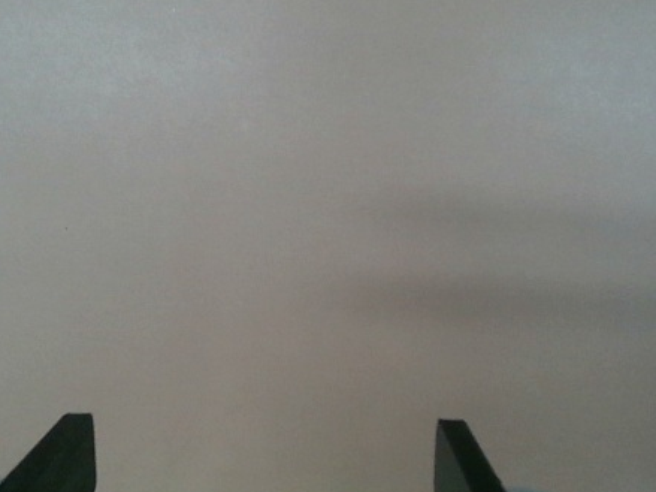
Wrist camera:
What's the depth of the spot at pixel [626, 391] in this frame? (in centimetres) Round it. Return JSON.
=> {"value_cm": 69}
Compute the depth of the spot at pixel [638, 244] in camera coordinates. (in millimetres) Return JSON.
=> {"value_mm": 652}
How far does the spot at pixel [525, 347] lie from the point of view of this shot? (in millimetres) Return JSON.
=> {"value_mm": 671}
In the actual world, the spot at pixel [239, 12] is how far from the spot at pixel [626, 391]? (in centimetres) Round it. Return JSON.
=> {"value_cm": 61}
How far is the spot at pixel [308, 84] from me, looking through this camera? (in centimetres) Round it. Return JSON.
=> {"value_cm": 60}
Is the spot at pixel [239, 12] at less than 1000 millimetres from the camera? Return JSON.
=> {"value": true}
